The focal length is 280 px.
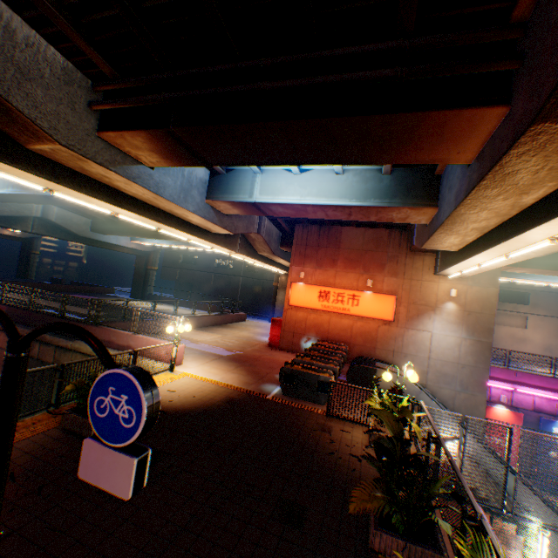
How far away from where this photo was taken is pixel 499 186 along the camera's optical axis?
592 cm

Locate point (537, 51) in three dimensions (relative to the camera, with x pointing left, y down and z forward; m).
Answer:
(-3.73, -3.29, 4.03)

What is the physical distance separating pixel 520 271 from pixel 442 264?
380 inches

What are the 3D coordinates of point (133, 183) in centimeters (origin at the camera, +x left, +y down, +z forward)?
(481, -317, 925)

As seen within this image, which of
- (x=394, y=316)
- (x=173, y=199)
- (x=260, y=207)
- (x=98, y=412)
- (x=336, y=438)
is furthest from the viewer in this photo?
(x=394, y=316)

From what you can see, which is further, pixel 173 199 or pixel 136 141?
pixel 173 199

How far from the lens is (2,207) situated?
23.2 m

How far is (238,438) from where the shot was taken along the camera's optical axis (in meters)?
7.31

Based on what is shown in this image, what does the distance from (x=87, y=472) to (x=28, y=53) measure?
8.68 metres

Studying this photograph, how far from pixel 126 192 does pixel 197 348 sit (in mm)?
9376

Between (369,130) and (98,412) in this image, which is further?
(369,130)

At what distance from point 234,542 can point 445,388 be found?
15.6 metres

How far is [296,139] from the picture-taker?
6.79 m

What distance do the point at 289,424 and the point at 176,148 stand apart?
888 cm

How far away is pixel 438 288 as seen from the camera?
16500 millimetres

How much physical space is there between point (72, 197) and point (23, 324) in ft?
35.8

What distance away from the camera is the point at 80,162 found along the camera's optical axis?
8.02 metres

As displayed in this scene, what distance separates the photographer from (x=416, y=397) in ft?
41.0

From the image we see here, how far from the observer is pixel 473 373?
15609mm

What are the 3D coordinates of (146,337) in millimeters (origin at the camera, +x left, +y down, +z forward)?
(6177, 2752, 13047)

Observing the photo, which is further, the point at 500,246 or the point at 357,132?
the point at 500,246

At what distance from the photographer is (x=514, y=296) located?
36.8 metres

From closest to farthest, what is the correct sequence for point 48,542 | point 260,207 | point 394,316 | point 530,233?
point 48,542 < point 530,233 < point 260,207 < point 394,316
